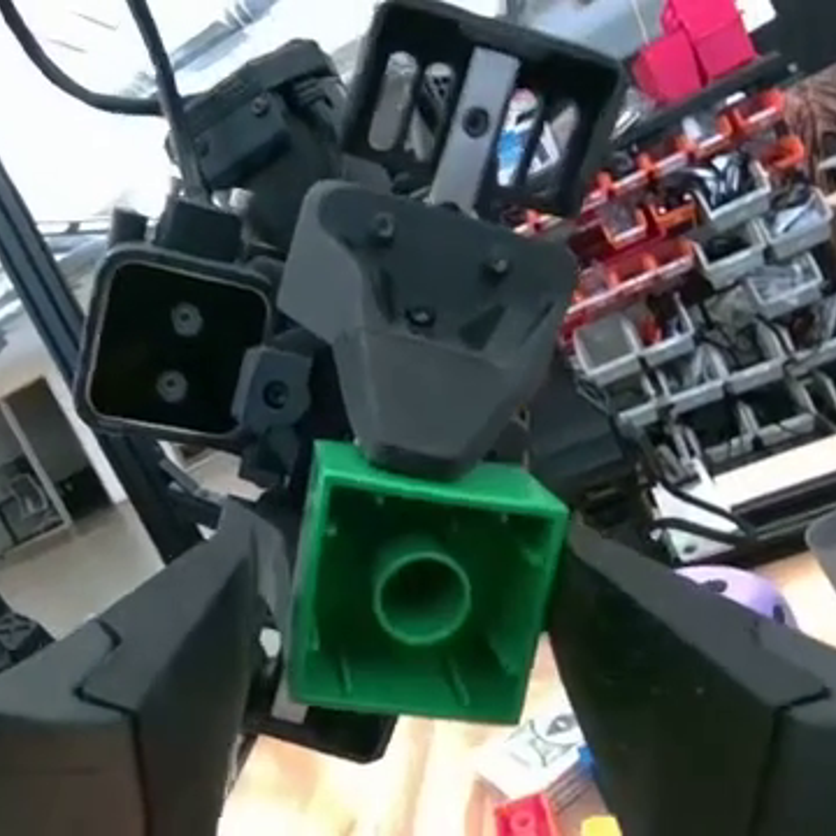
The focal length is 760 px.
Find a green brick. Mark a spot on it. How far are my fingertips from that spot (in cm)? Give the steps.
Where the fingertips would meet: at (397, 550), depth ~ 10.9 cm
Green brick: at (426, 570), depth ~ 10.6 cm
Forward = object depth - fingertip depth = 10.6 - 10.9 = -0.3 cm
Right of the fingertips ~ 0.4 cm
Down from the fingertips ~ 0.2 cm
Straight-line distance = sqrt(forward**2 + right**2 + down**2) = sqrt((-0.3)**2 + 0.4**2 + 0.2**2) = 0.5 cm
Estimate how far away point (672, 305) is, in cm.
200.7
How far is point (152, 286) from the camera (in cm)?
19.1
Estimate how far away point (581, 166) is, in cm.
17.1
